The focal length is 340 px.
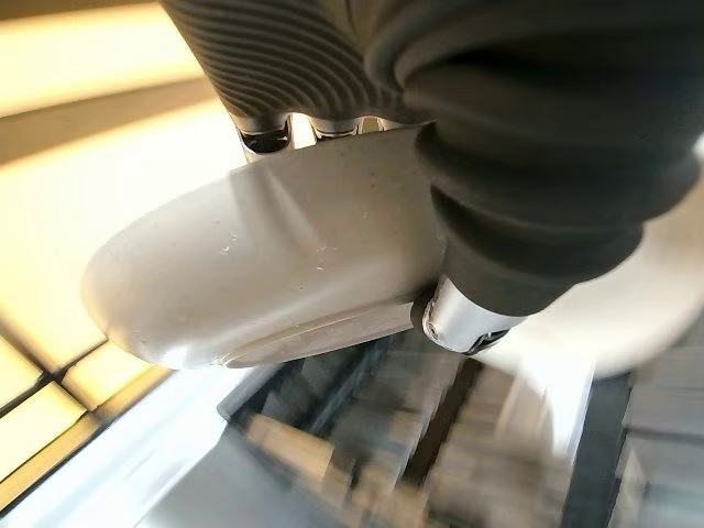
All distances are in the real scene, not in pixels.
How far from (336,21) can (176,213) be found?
0.07 metres

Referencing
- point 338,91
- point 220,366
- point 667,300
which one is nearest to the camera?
point 338,91

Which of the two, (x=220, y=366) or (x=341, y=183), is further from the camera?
(x=220, y=366)

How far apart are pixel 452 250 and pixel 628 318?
17.1 cm

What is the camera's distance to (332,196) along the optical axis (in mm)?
93

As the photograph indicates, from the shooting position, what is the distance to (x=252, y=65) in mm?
81

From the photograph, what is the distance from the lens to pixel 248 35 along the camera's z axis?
0.07m

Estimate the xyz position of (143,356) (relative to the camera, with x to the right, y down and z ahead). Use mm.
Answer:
(-66, 22, 107)

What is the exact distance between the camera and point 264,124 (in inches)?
4.43

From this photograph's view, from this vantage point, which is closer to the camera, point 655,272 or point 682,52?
point 682,52

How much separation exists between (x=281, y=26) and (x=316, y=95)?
0.92 inches

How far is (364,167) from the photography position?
0.09 metres

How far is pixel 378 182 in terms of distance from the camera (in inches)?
3.68

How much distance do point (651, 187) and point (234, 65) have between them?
8.8 centimetres

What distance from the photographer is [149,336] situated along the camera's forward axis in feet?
0.34

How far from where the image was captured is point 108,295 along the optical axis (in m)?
0.10

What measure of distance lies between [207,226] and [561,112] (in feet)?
0.28

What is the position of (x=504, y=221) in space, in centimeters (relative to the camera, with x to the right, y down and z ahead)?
(2.7, -1.2, 6.3)

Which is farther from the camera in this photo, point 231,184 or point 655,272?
point 655,272

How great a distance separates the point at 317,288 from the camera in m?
0.10

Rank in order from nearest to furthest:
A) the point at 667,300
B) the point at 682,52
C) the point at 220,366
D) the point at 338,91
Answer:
the point at 682,52, the point at 338,91, the point at 220,366, the point at 667,300

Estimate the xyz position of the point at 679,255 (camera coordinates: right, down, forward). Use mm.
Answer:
(175, -16, 188)

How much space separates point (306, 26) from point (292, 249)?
0.05m
